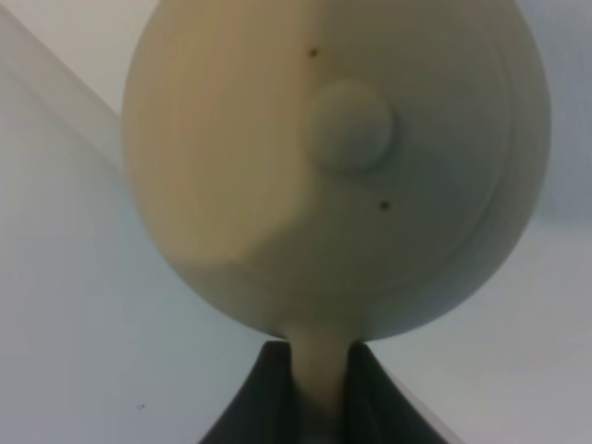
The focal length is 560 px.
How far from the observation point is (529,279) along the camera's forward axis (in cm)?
24.2

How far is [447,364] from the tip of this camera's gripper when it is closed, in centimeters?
21.5

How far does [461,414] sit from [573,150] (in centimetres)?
19.9

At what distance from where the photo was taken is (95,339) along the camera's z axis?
325mm

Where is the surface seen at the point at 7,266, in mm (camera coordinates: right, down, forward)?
(-166, 24, 320)

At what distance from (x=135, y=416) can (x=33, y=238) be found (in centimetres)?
11.8

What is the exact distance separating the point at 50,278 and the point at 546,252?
0.260m

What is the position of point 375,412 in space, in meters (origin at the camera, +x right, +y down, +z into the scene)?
(0.012, 0.030, 0.090)

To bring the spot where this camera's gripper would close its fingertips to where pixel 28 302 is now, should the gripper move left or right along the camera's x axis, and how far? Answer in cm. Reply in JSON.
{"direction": "left", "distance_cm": 15.8}

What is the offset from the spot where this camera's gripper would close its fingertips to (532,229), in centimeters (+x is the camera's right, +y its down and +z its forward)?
(8.8, -2.8, 10.0)

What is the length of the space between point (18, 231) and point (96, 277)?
0.050 meters

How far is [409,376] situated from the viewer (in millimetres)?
346

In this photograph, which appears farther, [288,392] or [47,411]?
[47,411]

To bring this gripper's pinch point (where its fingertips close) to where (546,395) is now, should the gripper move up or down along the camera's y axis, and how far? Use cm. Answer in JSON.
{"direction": "down", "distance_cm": 5.5}

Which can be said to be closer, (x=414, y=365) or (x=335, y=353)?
(x=335, y=353)

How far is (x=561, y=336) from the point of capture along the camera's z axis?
0.828 ft

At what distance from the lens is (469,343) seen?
295 mm

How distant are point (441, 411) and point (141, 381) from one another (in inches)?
7.15

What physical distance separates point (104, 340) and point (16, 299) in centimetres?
5.5

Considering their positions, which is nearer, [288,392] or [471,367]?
[288,392]

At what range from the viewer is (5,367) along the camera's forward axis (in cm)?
32.0

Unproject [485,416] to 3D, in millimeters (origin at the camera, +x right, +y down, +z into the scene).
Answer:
(105, 110, 323)

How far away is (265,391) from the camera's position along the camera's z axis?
9.8 centimetres

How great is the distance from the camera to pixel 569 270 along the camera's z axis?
0.744 feet

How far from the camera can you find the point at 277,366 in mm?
107
